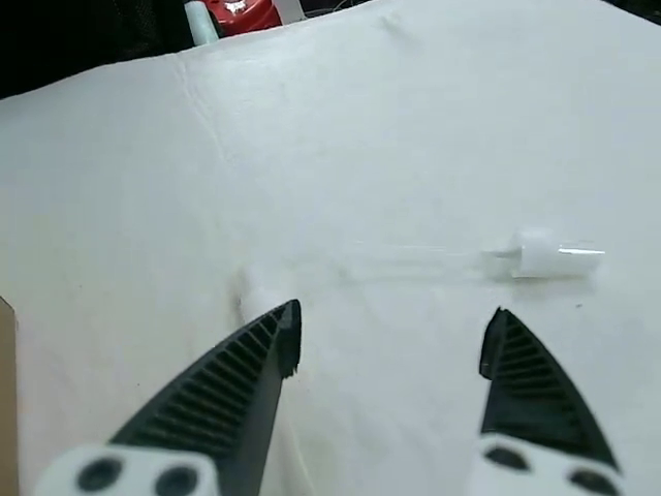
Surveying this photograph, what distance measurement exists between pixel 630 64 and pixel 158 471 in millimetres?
429

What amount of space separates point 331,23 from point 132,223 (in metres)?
0.277

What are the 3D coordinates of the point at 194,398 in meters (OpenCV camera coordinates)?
(-0.029, 0.030, 0.092)

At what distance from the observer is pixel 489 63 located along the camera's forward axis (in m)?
0.379

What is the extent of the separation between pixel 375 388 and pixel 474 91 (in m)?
0.248

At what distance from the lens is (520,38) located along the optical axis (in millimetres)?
401

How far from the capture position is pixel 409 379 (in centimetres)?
21.3

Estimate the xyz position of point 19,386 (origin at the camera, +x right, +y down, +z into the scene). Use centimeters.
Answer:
(-15.2, 6.6, 22.1)

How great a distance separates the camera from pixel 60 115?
1.201 feet

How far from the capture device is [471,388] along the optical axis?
20.9cm

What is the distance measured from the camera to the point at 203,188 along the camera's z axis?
0.303m

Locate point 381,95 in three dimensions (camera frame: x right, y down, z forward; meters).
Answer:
(0.033, -0.118, 0.359)

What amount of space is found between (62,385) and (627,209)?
313 millimetres

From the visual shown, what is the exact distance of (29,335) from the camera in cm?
23.9

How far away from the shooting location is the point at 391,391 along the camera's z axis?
0.689 feet

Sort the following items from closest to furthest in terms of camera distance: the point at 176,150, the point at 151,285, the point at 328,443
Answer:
1. the point at 328,443
2. the point at 151,285
3. the point at 176,150

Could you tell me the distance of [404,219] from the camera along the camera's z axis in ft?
0.904

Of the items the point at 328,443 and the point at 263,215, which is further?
the point at 263,215

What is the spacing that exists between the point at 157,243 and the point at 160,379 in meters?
0.088

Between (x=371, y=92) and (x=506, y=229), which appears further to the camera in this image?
(x=371, y=92)

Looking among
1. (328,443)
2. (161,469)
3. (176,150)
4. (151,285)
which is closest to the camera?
(161,469)

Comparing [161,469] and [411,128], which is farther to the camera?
[411,128]

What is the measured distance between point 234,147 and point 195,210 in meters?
0.063
